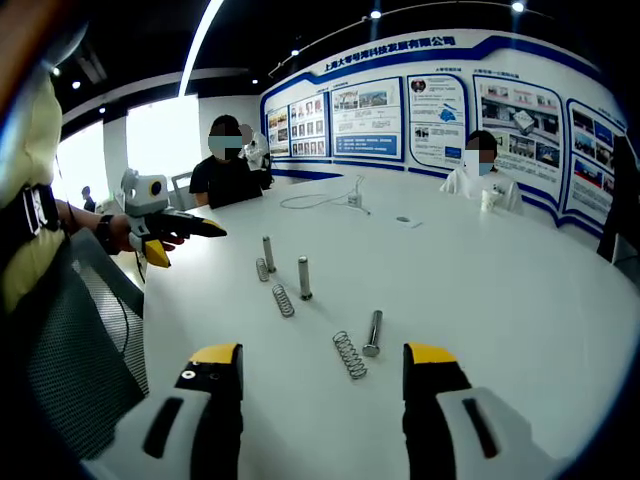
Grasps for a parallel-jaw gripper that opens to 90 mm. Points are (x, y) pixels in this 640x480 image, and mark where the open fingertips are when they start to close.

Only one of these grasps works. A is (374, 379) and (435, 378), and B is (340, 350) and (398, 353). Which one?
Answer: B

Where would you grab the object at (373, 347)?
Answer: [[365, 365], [374, 342]]

